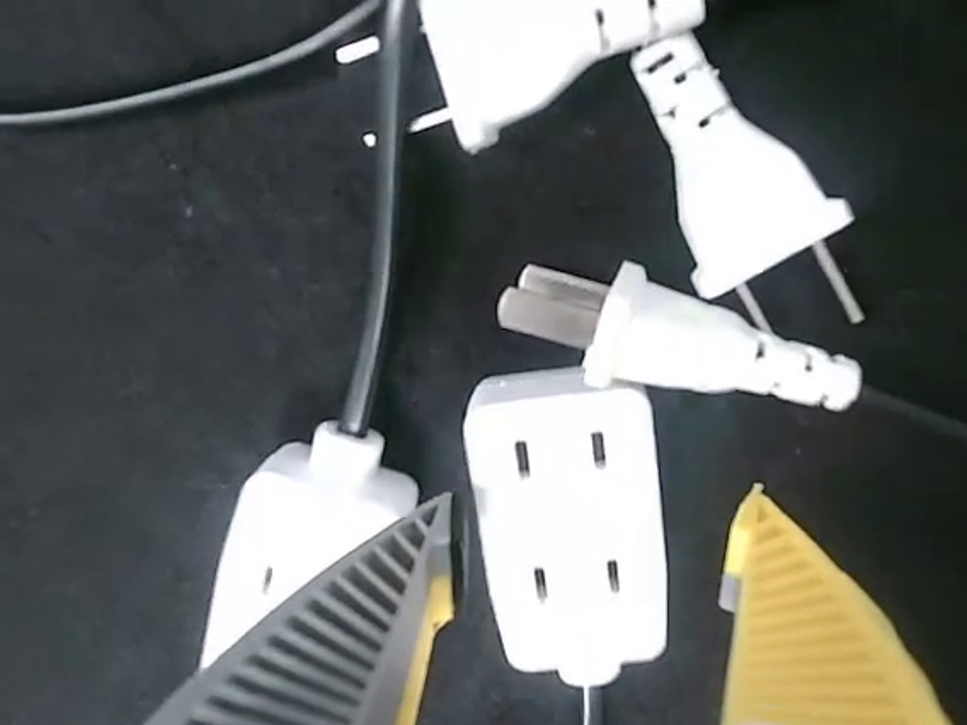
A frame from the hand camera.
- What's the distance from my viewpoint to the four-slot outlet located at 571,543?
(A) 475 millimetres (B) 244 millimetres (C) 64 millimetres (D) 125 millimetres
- D
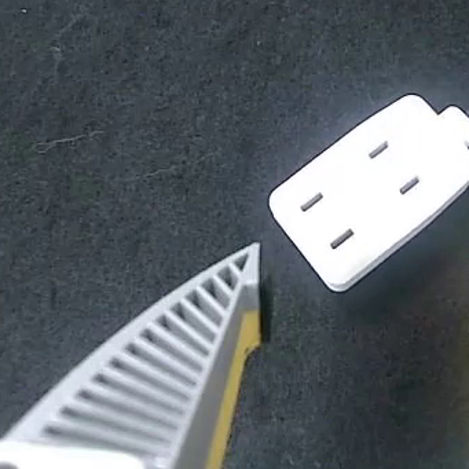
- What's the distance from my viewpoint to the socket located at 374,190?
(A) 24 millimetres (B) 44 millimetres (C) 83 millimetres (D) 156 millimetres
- D
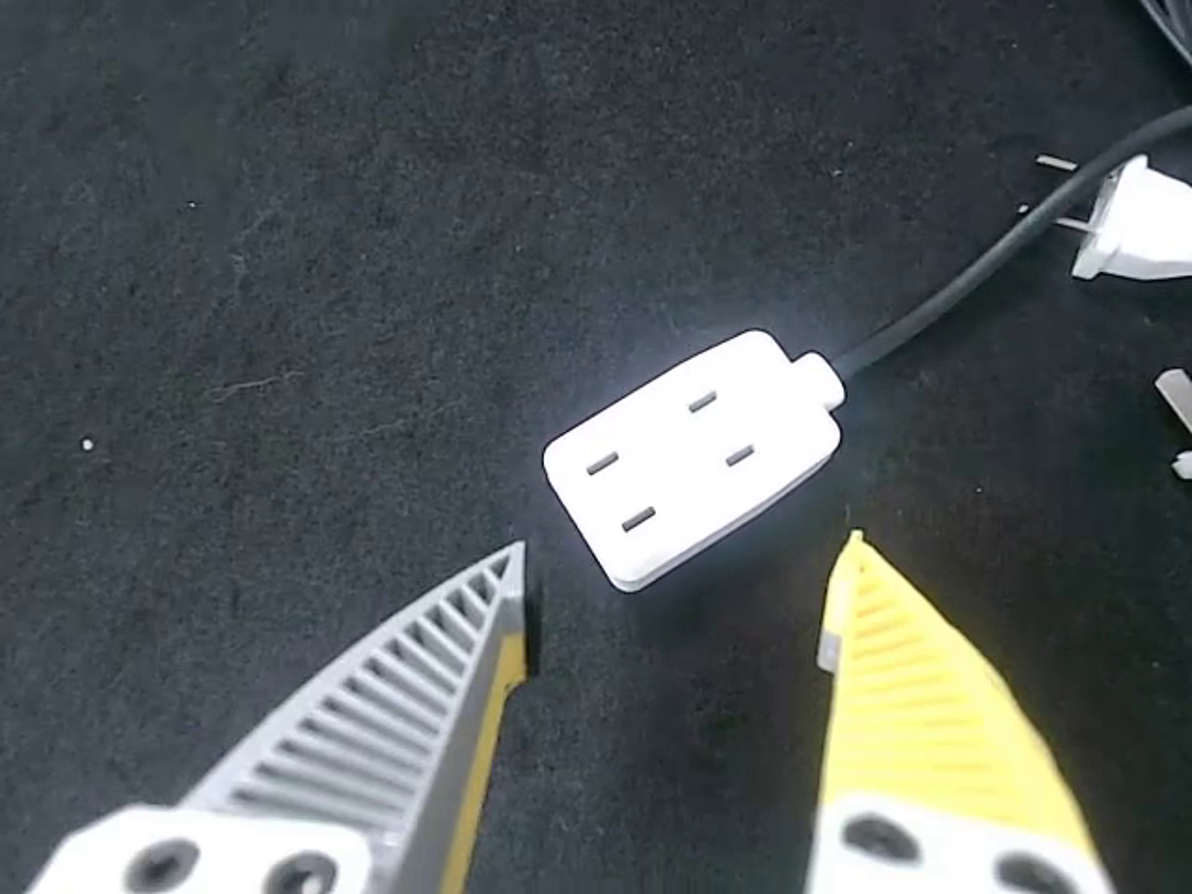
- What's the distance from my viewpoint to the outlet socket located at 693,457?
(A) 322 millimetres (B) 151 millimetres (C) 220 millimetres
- B
